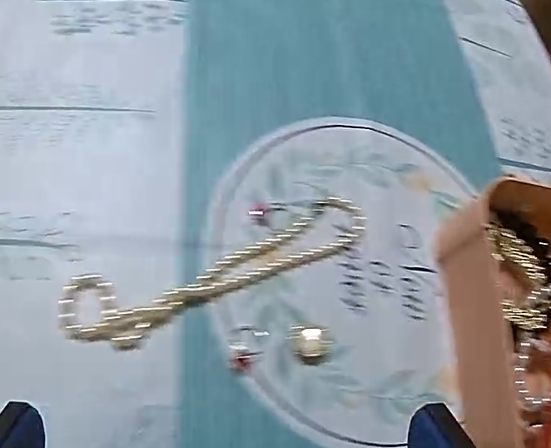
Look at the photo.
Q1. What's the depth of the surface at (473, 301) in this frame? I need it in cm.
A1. About 26.9cm.

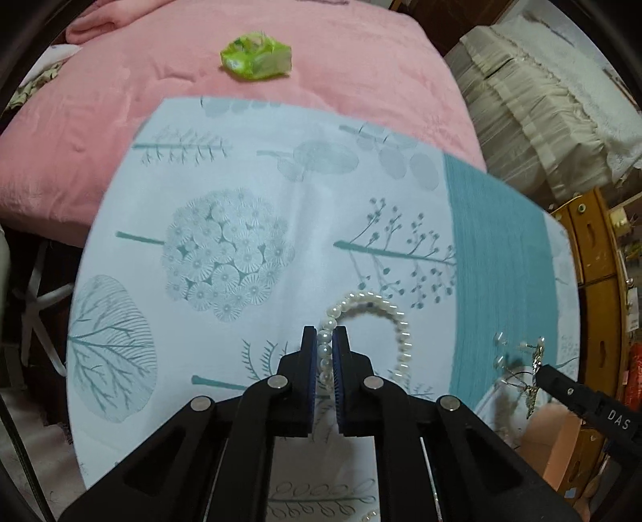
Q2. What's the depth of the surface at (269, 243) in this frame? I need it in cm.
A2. About 15.7cm.

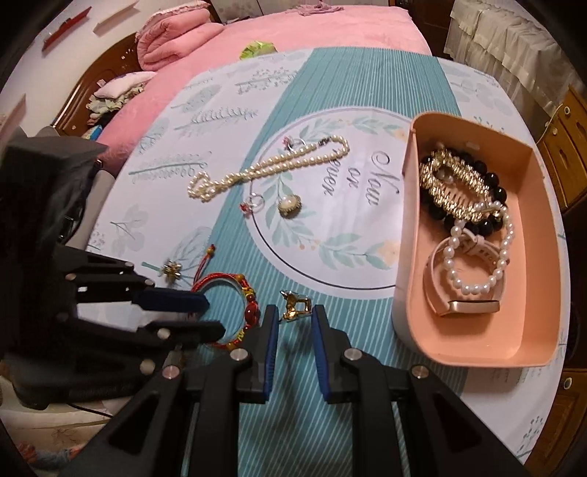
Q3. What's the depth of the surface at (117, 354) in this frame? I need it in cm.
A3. About 8.4cm.

